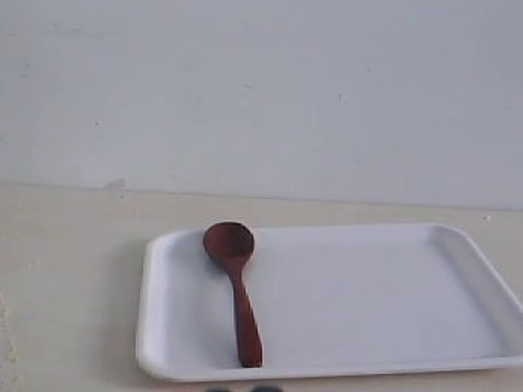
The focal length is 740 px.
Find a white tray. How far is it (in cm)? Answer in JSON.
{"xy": [373, 297], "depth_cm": 54.3}
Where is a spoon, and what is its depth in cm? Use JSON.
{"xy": [228, 240], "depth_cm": 59.5}
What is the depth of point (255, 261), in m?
0.589
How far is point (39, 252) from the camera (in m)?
0.606
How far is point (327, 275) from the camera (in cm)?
57.1
